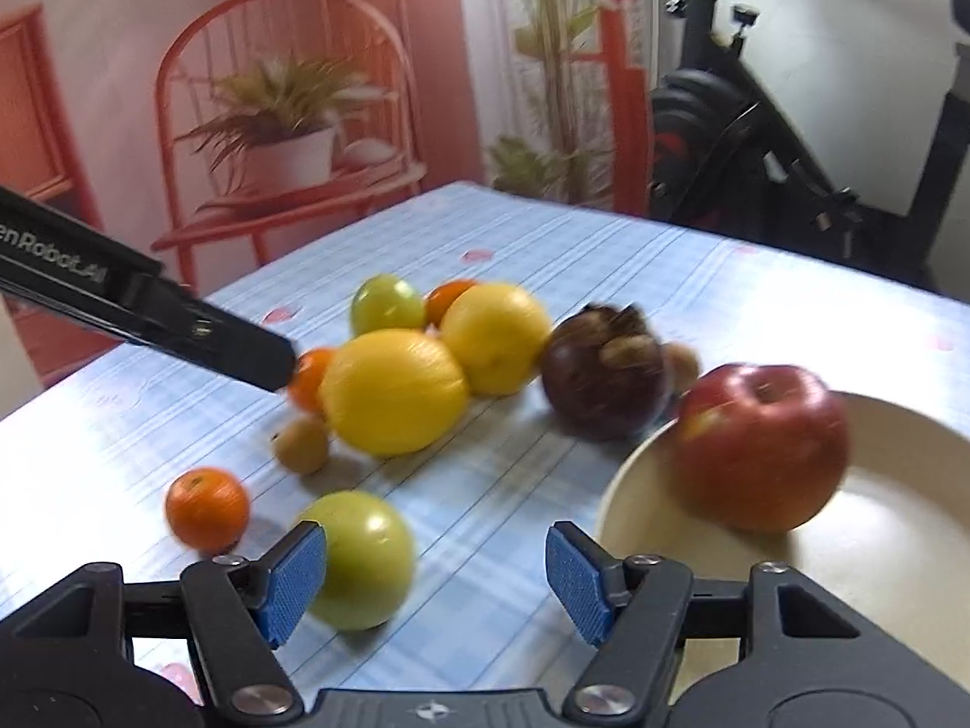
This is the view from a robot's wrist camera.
Q: To reach the plate @ x=925, y=485, which way would the small brownish-yellow fruit @ x=300, y=446 need to slide across the image, right or left?
A: right
Q: Please say whether the small orange @ x=208, y=502 appears left or right of the green fruit @ x=369, y=573 in the photo.
A: left
Q: Down or up in the picture: which way must the green fruit @ x=369, y=573 go to end up at the small brownish-yellow fruit @ x=300, y=446?
A: up
Q: Is the small brownish-yellow fruit @ x=300, y=446 too wide for the fingers, given they open to 0.011 m? (yes/no)
A: yes
